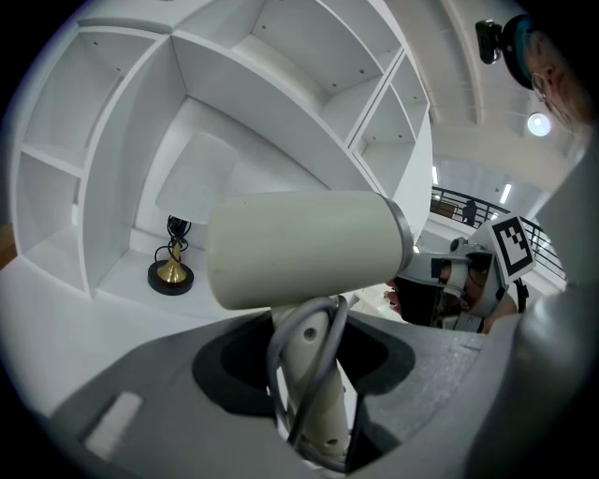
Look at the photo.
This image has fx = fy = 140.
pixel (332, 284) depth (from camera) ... 7 centimetres
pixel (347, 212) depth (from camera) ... 7 centimetres
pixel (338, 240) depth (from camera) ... 7 centimetres
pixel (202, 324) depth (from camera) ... 27 centimetres
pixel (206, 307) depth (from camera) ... 31 centimetres
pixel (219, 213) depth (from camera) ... 7 centimetres
